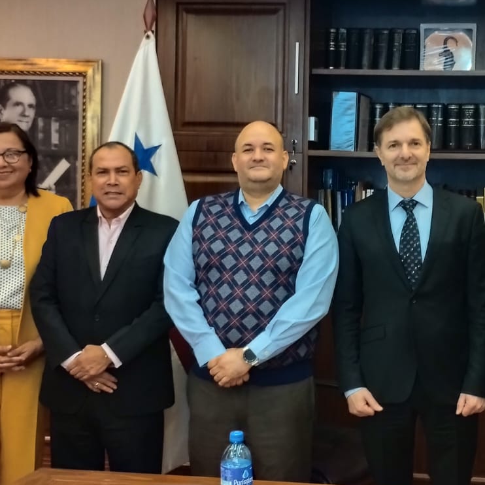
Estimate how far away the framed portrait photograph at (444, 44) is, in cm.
357.4
